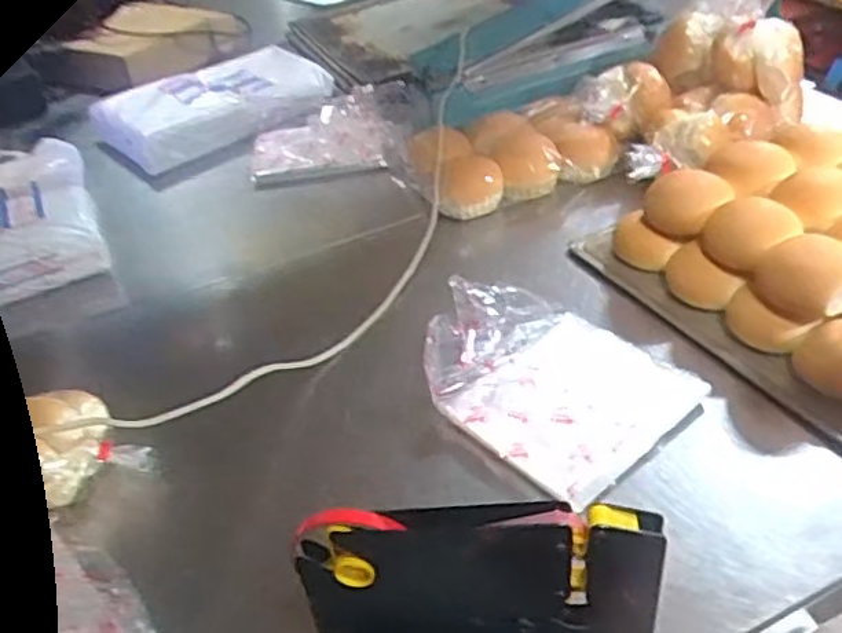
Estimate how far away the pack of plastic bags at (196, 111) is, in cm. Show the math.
Endpoints: (105, 143), (326, 70)
True size ~ 38.3 cm
Apparent size = sqrt((326 - 105)**2 + (143 - 70)**2) = 233 px
Focal length ~ 790 px
Distance = focal length * true size / apparent size = 790 * 38.3 / 233 = 129.9 cm
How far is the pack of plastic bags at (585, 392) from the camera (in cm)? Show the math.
Endpoints: (448, 279), (697, 408)
True size ~ 25.4 cm
Apparent size = sqrt((697 - 448)**2 + (408 - 279)**2) = 280 px
Distance = focal length * true size / apparent size = 790 * 25.4 / 280 = 71.7 cm
